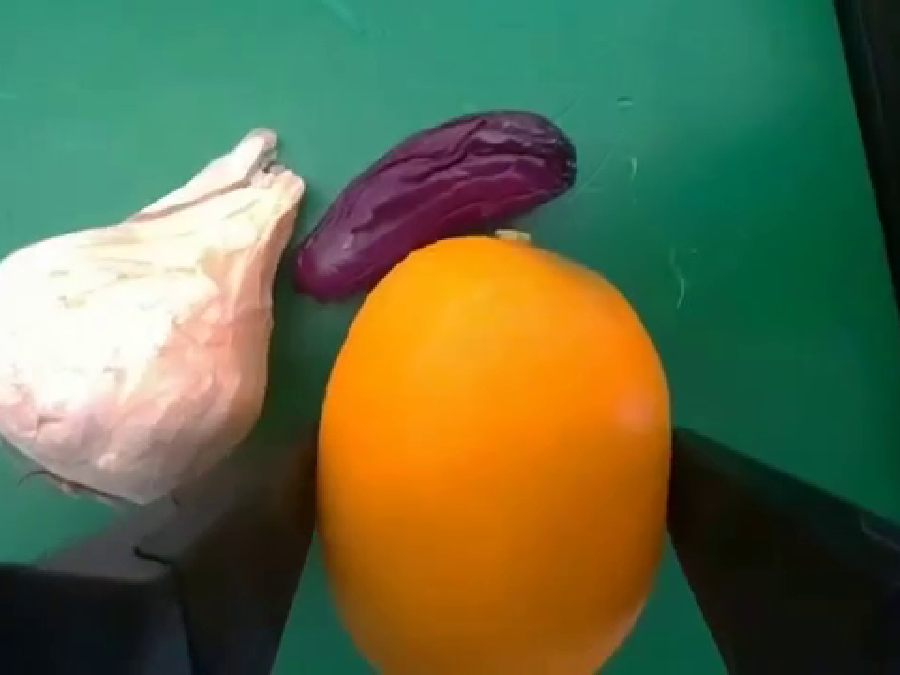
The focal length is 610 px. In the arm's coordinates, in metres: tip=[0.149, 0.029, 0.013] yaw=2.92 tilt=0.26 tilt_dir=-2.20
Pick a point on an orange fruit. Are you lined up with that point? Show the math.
Orange fruit: pixel (494, 479)
Spot straight below the gripper: (499, 443)
Gap right in the image ≈ -0.006 m
Gap up in the image ≈ 0.004 m
Image right, in the arm's axes = (cos(yaw), sin(yaw)) = (cos(2.92), sin(2.92)) = (-0.976, 0.220)
Image up, in the arm's axes = (-sin(yaw), cos(yaw)) = (-0.220, -0.976)
Move = gap right · image right + gap up · image up = -0.006 · (-0.976, 0.220) + 0.004 · (-0.220, -0.976) = (0.005, -0.005) m
New position = tip + move = (0.149, 0.029) + (0.005, -0.005) = (0.154, 0.024) m
Length of the move = √(0.005² + (-0.005)²) = 0.007 m
Lined up (within 0.02 m)? 0.007 < 0.02, so yes
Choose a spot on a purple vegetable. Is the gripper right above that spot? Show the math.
Purple vegetable: pixel (471, 171)
Spot straight below the gripper: (499, 443)
Gap right in the image ≈ -0.004 m
Gap up in the image ≈ 0.048 m
Image right, in the arm's axes = (cos(yaw), sin(yaw)) = (cos(2.92), sin(2.92)) = (-0.976, 0.220)
Image up, in the arm's axes = (-sin(yaw), cos(yaw)) = (-0.220, -0.976)
Move = gap right · image right + gap up · image up = -0.004 · (-0.976, 0.220) + 0.048 · (-0.220, -0.976) = (-0.007, -0.048) m
New position = tip + move = (0.149, 0.029) + (-0.007, -0.048) = (0.142, -0.019) m
Length of the move = √((-0.007)² + (-0.048)²) = 0.049 m
Lined up (within 0.02 m)? 0.049 ≥ 0.02, so no
